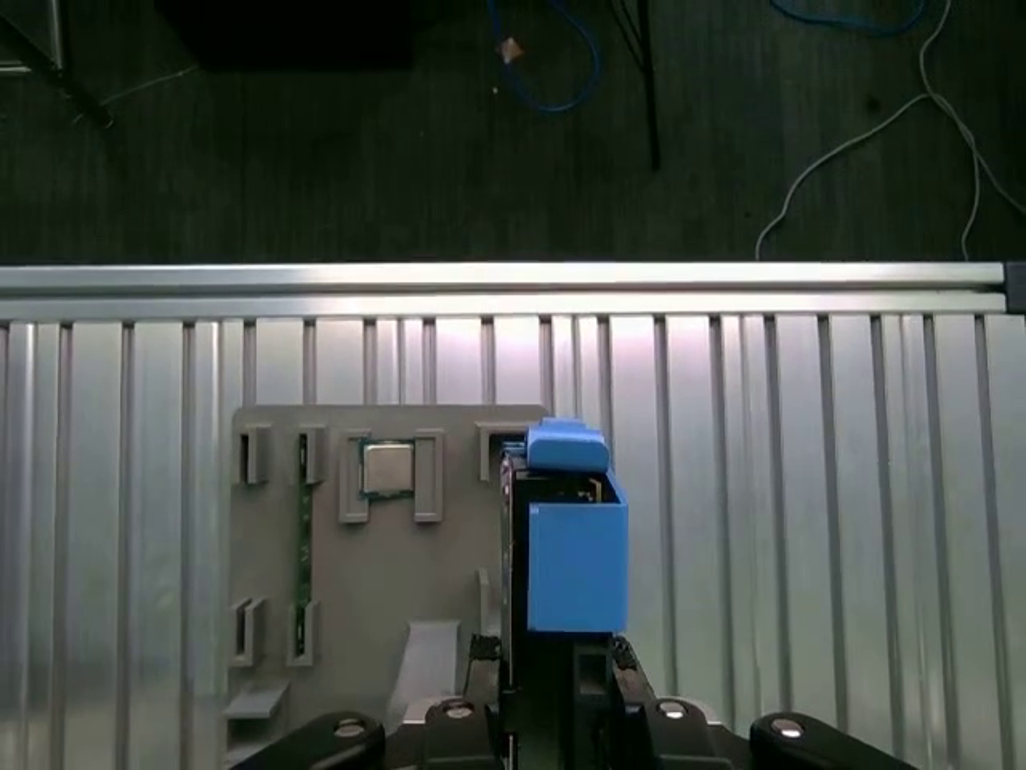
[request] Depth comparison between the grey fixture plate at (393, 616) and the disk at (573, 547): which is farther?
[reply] the grey fixture plate
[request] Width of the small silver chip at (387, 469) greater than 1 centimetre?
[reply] yes
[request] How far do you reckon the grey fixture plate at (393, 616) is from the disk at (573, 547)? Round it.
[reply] 32 centimetres
